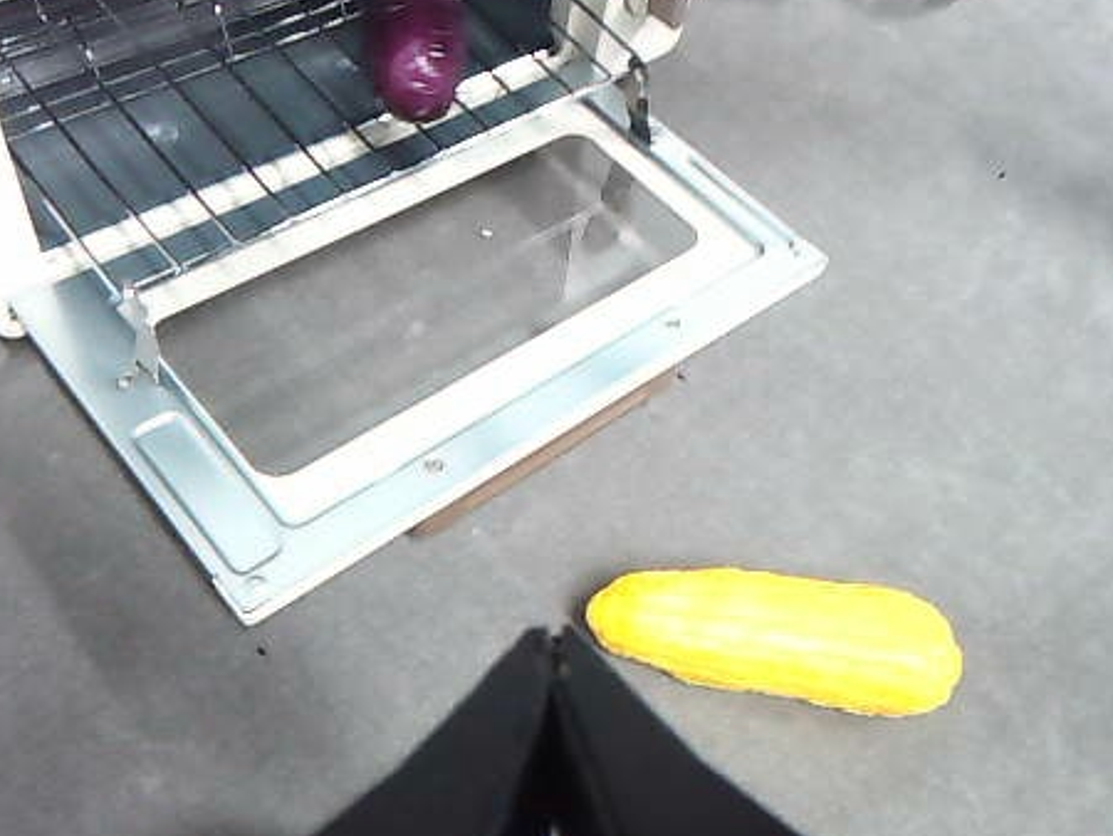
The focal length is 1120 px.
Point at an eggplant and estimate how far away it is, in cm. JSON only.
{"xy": [421, 6], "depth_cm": 48.3}
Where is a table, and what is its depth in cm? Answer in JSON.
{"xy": [1027, 340], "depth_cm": 54.6}
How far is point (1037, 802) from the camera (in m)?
0.414
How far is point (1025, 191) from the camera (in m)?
0.609
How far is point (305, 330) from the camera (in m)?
0.485
